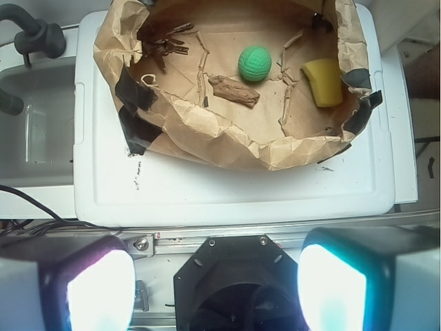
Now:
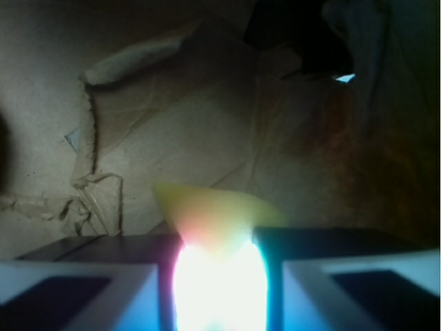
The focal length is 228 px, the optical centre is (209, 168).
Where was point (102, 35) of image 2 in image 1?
[276, 37]
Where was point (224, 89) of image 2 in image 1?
[310, 42]
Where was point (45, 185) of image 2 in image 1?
[275, 73]
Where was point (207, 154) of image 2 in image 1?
[309, 59]
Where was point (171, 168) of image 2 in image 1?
[301, 64]
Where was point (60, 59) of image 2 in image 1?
[269, 45]
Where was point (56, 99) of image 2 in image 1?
[272, 54]
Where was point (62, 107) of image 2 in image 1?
[274, 56]
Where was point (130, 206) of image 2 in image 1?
[294, 74]
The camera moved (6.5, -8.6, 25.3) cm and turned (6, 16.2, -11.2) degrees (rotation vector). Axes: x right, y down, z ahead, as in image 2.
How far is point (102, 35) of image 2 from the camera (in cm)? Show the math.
Same point in image 1: (276, 37)
Lens distortion: too large to triangulate
Depth ≈ 7.1 cm
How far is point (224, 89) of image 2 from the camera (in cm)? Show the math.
Same point in image 1: (310, 42)
Lens distortion: too large to triangulate
Depth ≈ 7.6 cm
